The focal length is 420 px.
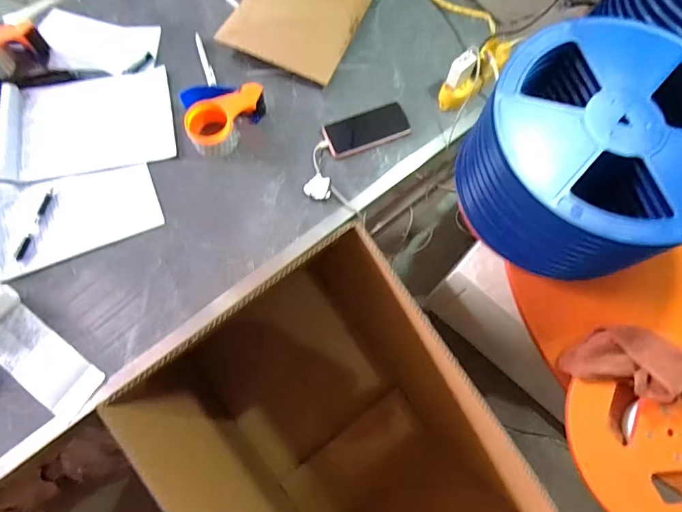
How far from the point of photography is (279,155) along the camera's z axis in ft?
2.557

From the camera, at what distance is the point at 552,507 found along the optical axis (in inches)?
21.19

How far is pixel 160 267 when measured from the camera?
0.710 metres

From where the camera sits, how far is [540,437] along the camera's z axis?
3.429 ft

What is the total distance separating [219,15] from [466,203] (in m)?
0.617

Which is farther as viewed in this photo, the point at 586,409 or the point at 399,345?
the point at 399,345

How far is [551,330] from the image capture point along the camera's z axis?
0.642 m

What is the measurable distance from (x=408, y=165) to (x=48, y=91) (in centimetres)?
66.5

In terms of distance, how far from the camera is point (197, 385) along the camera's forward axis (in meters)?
0.884

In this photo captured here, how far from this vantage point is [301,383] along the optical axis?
98.8 centimetres

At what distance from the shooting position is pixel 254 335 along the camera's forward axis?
93.8 centimetres

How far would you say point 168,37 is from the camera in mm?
814

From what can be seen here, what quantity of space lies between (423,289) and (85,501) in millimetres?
1003

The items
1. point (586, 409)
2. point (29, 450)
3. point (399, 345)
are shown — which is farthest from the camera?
point (399, 345)

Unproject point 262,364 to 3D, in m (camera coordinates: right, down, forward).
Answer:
(-0.178, 0.248, 0.952)

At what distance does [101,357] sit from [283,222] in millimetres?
362

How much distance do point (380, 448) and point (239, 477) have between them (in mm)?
354

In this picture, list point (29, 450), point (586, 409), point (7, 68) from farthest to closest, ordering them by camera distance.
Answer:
point (7, 68) → point (29, 450) → point (586, 409)

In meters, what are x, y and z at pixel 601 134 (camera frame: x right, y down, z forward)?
(0.323, -0.150, 0.516)

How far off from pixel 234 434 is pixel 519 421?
71.0cm

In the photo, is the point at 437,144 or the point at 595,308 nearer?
the point at 595,308

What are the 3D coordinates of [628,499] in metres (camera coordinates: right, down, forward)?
(0.371, 0.314, 0.538)

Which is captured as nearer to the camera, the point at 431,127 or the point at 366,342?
the point at 431,127
